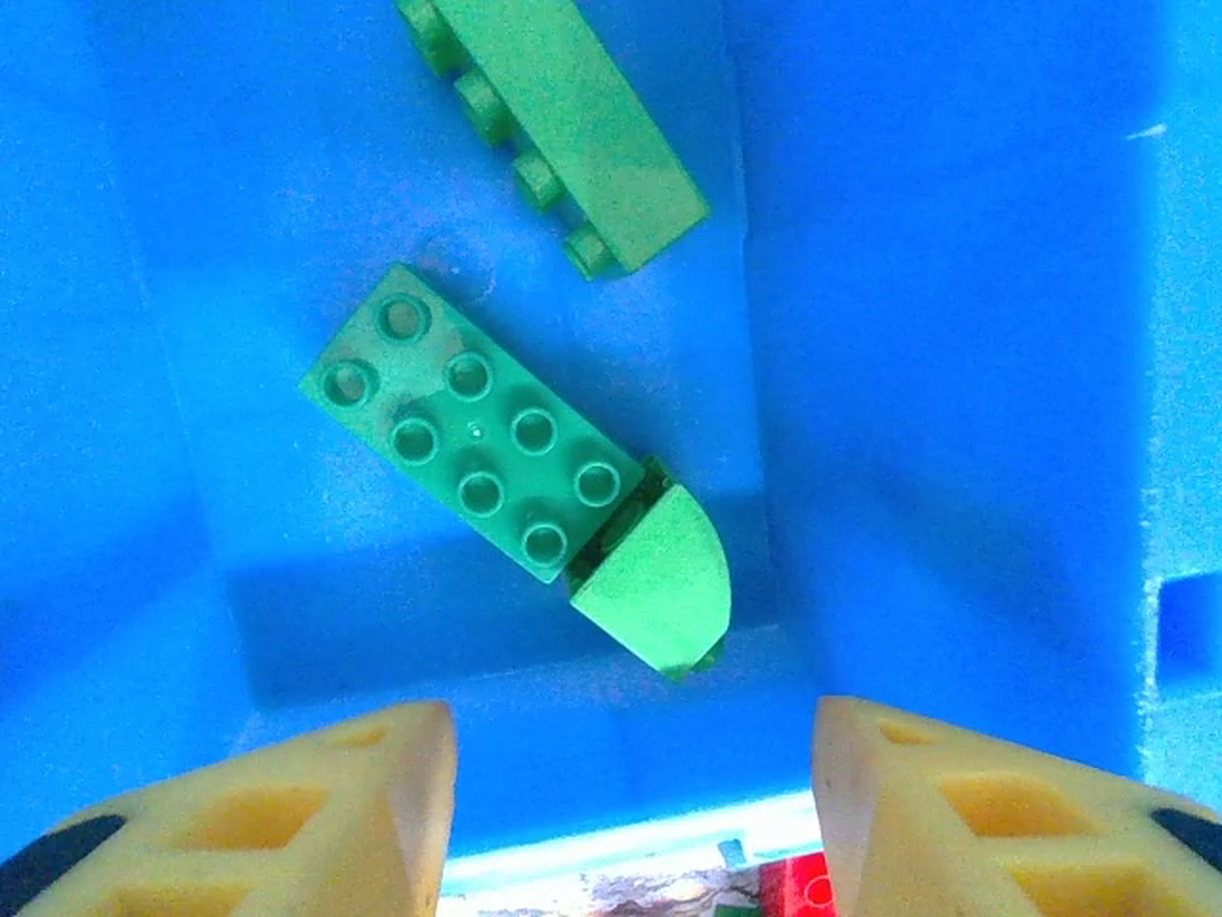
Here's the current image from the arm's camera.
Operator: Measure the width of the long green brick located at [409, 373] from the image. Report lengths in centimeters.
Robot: About 3.1 centimeters.
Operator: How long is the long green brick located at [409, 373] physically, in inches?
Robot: About 2.5 inches.
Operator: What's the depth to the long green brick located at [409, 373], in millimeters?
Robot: About 145 millimeters.
